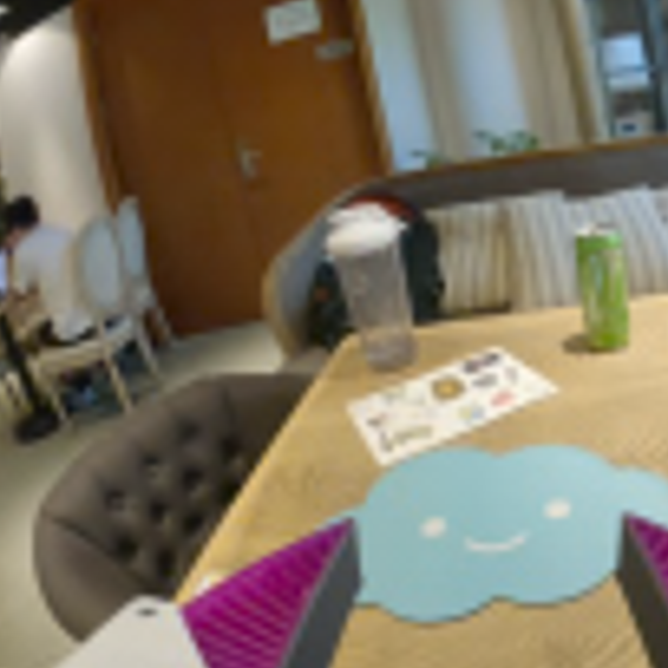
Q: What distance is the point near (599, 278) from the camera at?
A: ~60.5 cm
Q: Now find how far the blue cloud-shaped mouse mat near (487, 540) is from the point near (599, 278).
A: ~34.5 cm
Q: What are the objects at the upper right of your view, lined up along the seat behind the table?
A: Striped cushions
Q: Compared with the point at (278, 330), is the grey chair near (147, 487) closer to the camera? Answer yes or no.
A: Yes
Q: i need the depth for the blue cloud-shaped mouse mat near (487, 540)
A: ~42.6 cm
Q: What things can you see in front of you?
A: I can see a wooden table with a cloud-shaped mat, a sheet of stickers or pictures, a clear cup with a white lid and a green can, with chairs, cushions, a door and a seated person beyond it.
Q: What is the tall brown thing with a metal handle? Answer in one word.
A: Door
